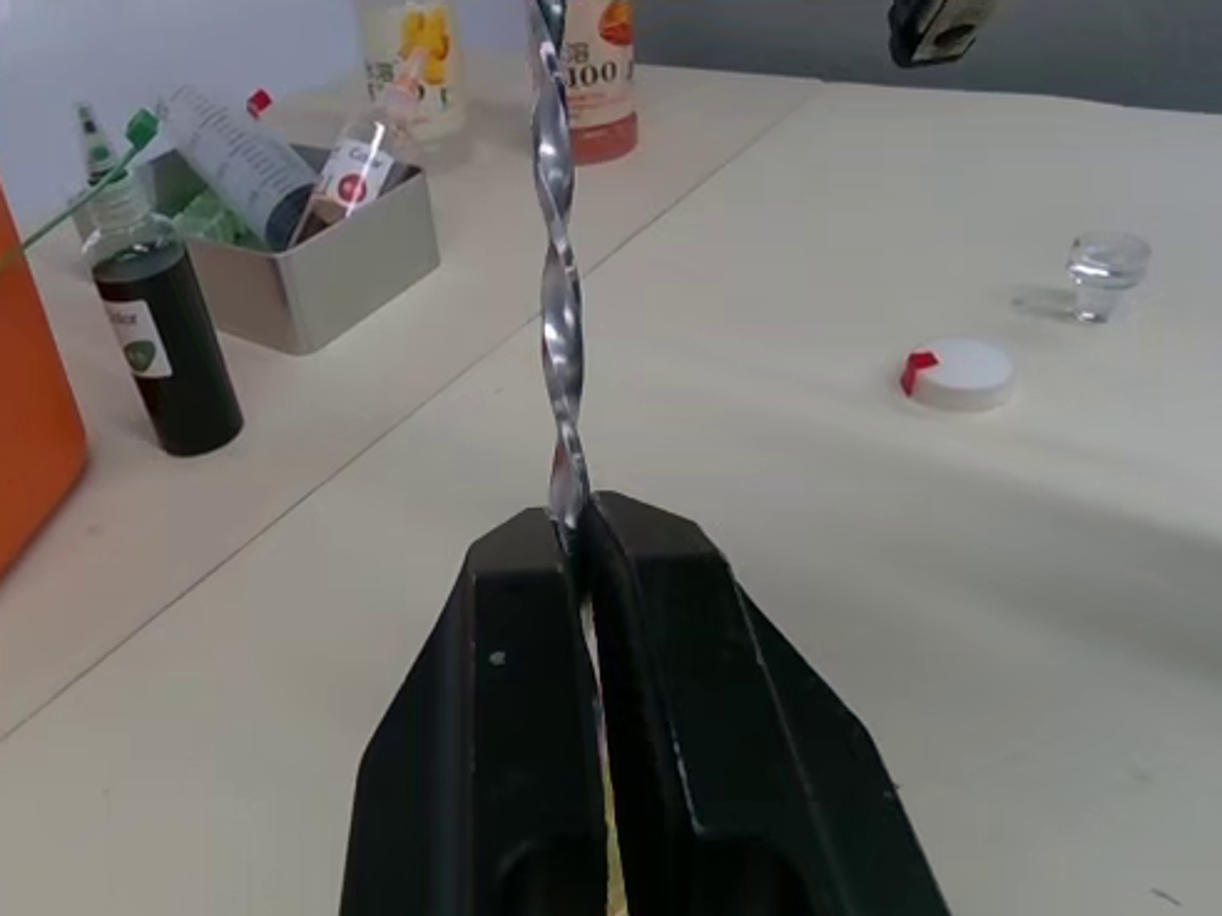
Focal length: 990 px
width of the white cap located at (959,369) in scene:
4 centimeters
sensor-to-white cap located at (959,369) distance:
37 centimeters
